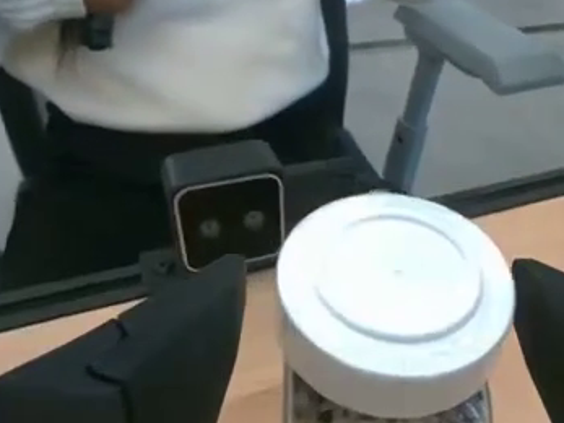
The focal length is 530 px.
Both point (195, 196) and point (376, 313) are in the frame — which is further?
point (195, 196)

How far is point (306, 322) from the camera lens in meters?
0.090

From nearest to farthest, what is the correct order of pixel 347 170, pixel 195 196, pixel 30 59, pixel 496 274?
pixel 496 274 < pixel 195 196 < pixel 347 170 < pixel 30 59

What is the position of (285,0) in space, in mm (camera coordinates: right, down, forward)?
(4, -198, 488)

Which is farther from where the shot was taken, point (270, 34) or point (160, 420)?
point (270, 34)

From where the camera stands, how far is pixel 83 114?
19.44 inches

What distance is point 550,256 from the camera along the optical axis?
0.239 metres

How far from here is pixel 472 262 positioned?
0.097m

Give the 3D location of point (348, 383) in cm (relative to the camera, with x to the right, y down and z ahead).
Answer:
(1.1, 2.8, 8.7)

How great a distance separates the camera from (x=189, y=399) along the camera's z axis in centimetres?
8.1

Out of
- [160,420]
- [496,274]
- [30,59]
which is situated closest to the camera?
[160,420]

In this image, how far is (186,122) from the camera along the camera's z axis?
1.645 ft

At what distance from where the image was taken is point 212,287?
0.295 feet

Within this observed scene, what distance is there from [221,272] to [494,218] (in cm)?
20.2

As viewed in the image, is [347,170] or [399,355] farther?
[347,170]

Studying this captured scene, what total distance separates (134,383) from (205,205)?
0.476 ft

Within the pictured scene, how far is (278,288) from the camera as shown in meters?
0.096

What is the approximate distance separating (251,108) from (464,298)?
44.1 centimetres

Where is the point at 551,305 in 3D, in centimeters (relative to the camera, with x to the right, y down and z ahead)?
(4.5, 1.6, 8.4)

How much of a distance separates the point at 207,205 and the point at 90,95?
0.329 meters

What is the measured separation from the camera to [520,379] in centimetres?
19.3

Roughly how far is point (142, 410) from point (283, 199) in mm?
153
